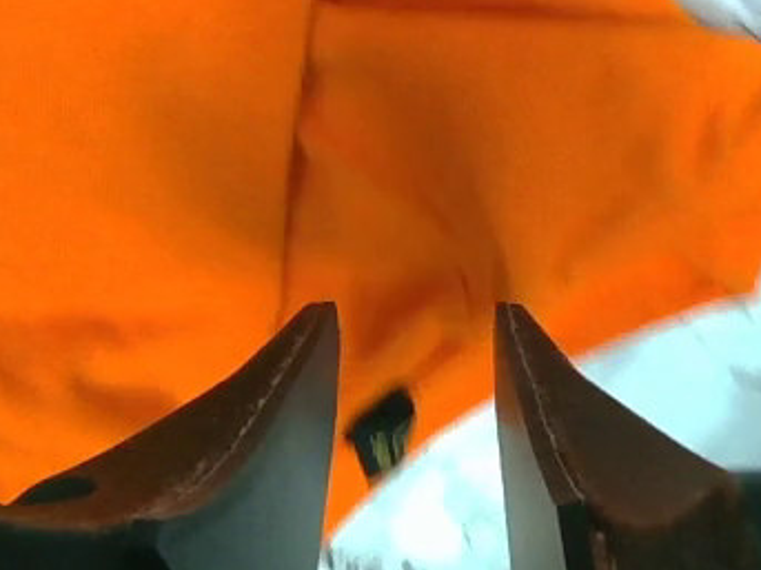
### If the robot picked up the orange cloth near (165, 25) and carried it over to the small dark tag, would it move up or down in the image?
down

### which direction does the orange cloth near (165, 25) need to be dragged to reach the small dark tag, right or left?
right

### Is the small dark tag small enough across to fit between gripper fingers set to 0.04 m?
Yes

